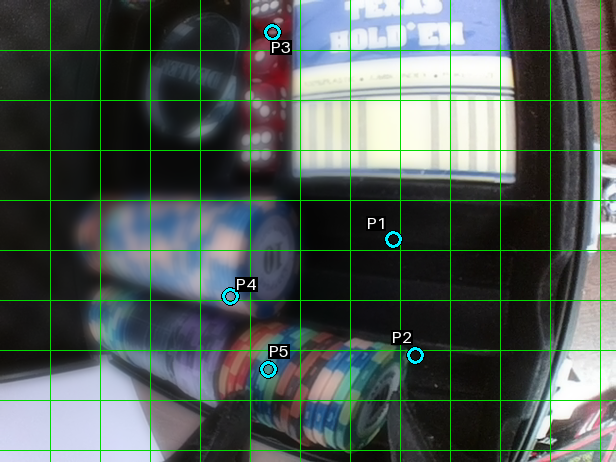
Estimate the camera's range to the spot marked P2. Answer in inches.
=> Approximately 4.3 inches
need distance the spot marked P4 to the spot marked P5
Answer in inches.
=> Approximately 1.0 inches
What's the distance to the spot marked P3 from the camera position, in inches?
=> Approximately 4.4 inches
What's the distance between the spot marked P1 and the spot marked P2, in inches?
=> Approximately 1.7 inches
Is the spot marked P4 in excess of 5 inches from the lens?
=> No
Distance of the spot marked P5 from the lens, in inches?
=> Approximately 3.7 inches
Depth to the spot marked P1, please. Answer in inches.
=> Approximately 4.2 inches
